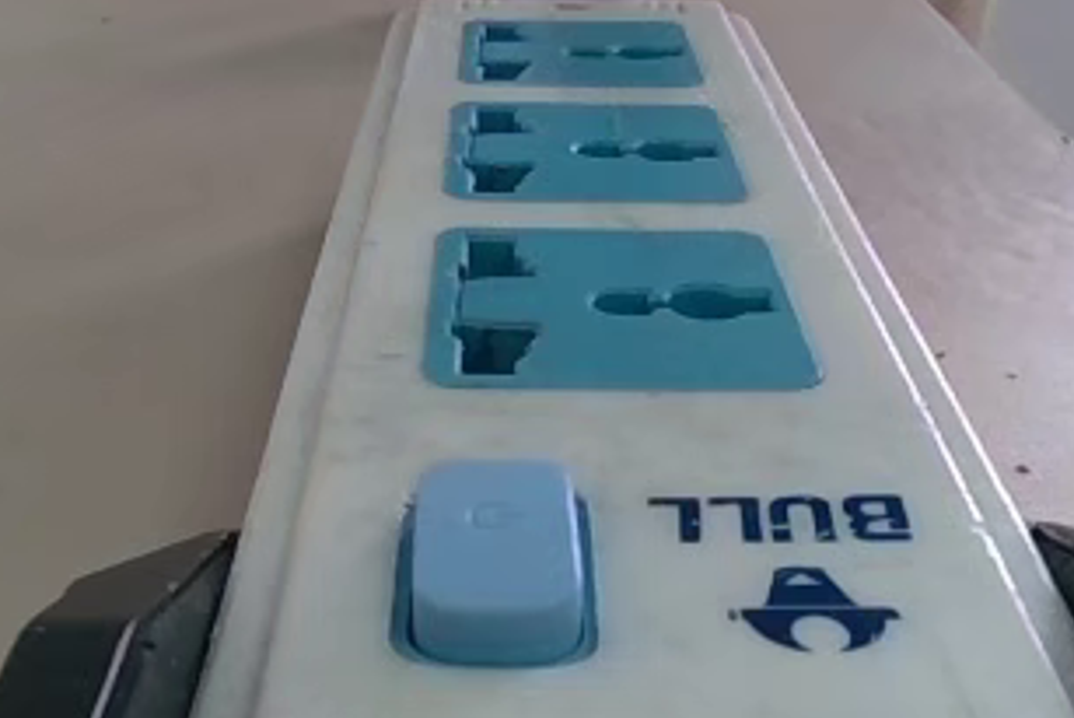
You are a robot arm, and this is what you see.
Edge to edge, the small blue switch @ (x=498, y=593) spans 1 centimetre.
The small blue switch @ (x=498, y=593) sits 9 centimetres from the camera.
